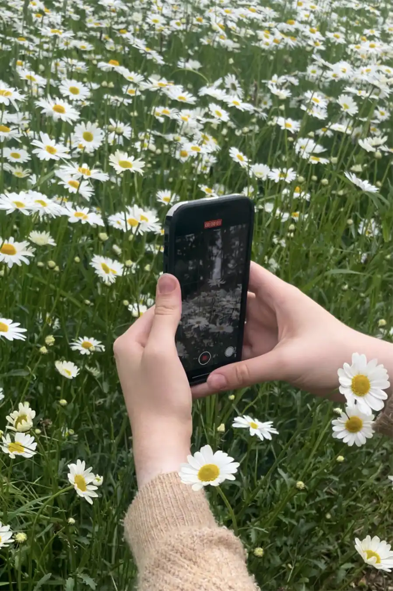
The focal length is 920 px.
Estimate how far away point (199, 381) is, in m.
0.769
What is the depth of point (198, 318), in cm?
76.7
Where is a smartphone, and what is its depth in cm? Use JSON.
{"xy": [210, 278], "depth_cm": 75.2}
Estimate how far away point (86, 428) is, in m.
0.844
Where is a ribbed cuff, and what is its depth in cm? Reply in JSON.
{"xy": [164, 513], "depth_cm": 62.6}
